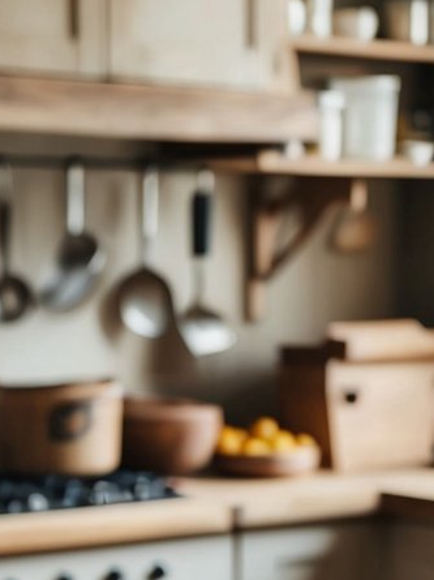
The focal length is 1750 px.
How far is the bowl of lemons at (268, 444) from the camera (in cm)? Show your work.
Edge pixels: (215, 449), (319, 449)
Actual size ≈ 23.0 cm
Size in the image = 319 - 215 = 104 px
Distance = focal length × actual size / size in the image = 1750 × 23.0 / 104 = 387.0 cm
